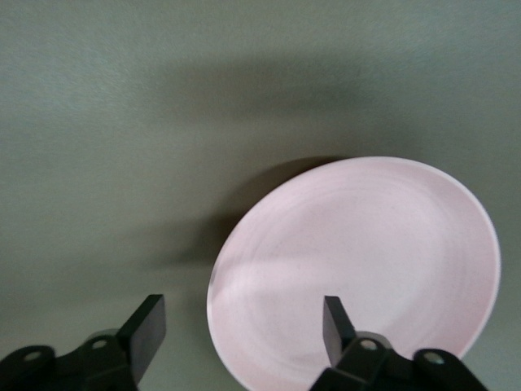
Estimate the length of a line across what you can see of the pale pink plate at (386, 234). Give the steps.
Actual size ≈ 19.2 cm
Edge pixels: (207, 300), (495, 238)
Size in the image = √((495 - 207)² + (300 - 238)²) = 295 px
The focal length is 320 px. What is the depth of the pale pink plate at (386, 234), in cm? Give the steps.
Distance = focal length × actual size / size in the image = 320 × 19.2 / 295 = 20.8 cm
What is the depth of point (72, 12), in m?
0.153
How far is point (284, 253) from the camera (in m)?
0.214
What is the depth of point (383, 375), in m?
0.099
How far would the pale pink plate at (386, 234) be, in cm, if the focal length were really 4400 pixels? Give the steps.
Distance = focal length × actual size / size in the image = 4400 × 19.2 / 295 = 286.4 cm
